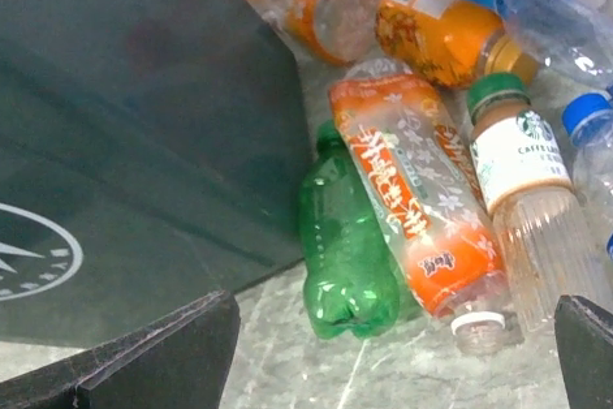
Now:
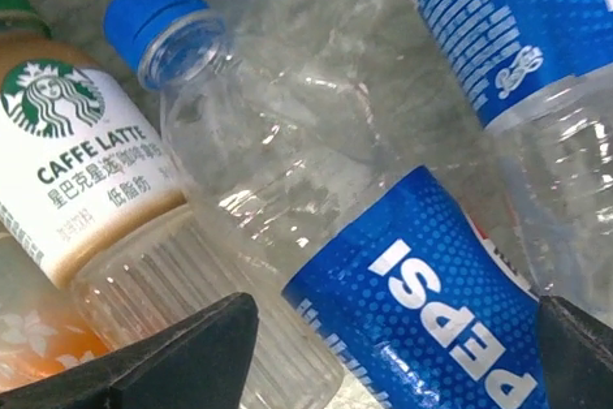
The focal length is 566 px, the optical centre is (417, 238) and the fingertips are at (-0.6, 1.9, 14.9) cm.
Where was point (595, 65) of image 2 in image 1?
out of view
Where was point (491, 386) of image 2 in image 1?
out of view
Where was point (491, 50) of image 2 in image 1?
out of view
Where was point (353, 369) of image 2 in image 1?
out of view
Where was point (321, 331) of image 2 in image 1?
out of view
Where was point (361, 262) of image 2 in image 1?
out of view
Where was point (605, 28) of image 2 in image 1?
out of view
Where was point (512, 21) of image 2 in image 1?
out of view
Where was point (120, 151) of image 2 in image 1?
[553, 155]
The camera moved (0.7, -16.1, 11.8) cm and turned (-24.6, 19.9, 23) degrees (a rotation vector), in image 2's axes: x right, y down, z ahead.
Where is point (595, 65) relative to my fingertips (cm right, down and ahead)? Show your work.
Same point in image 1: out of view, so can't triangulate
Depth by eye ≈ 13.2 cm
Right of the camera = (x − centre x) × depth / focal length = (595 − 417) × 13.2 / 566 = 4.2 cm
Down from the camera = (y − centre y) × depth / focal length = (65 − 238) × 13.2 / 566 = -4.0 cm
Offset = (right, down, depth) − fingertips = (4.2, -4.0, 13.2) − (-0.6, 1.9, 14.9) = (4.8, -5.9, -1.7) cm
Would closing now pinch that exact spot? no
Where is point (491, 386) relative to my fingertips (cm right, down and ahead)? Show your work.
Same point in image 1: out of view, so can't triangulate
Depth by eye ≈ 14.6 cm
Right of the camera = (x − centre x) × depth / focal length = (491 − 417) × 14.6 / 566 = 1.9 cm
Down from the camera = (y − centre y) × depth / focal length = (386 − 238) × 14.6 / 566 = 3.8 cm
Offset = (right, down, depth) − fingertips = (1.9, 3.8, 14.6) − (-0.6, 1.9, 14.9) = (2.5, 1.9, -0.3) cm
Would closing now pinch that exact spot? maybe
